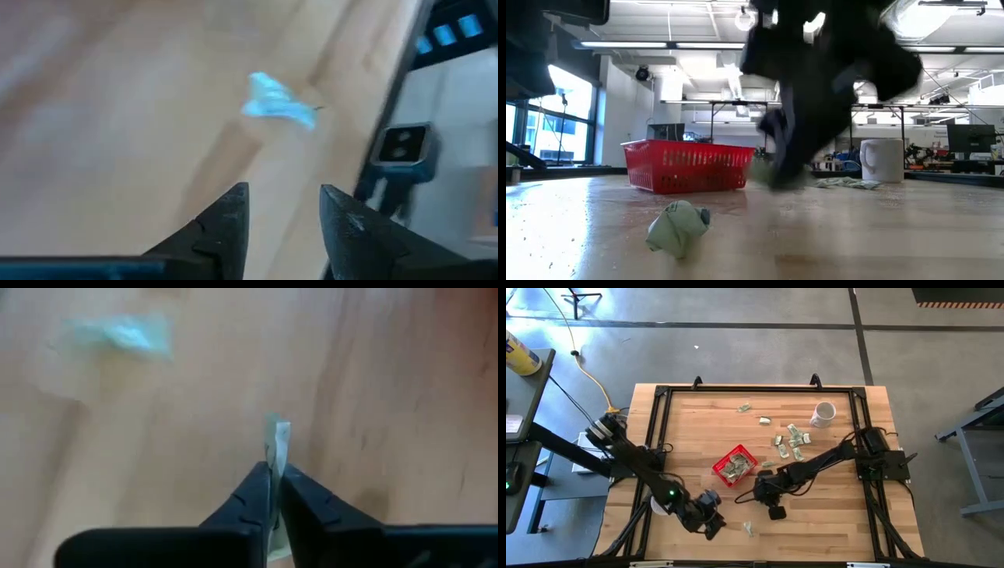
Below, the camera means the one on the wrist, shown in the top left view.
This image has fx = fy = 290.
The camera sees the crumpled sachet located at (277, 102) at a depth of 221 mm.
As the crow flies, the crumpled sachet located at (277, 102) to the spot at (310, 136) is 42 mm.
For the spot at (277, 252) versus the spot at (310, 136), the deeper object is the spot at (310, 136).
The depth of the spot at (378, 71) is 307 mm.
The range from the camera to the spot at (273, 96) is 220 mm.
